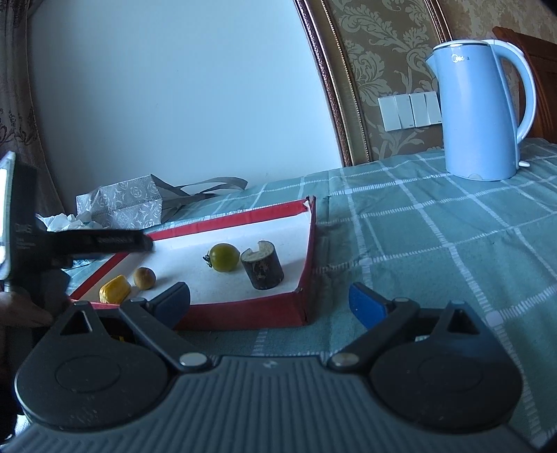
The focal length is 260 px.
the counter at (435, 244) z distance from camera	0.225 meters
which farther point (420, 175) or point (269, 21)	Point (269, 21)
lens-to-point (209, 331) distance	0.211 meters
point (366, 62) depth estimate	0.534 meters
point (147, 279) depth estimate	0.300 meters
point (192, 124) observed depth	0.764 meters
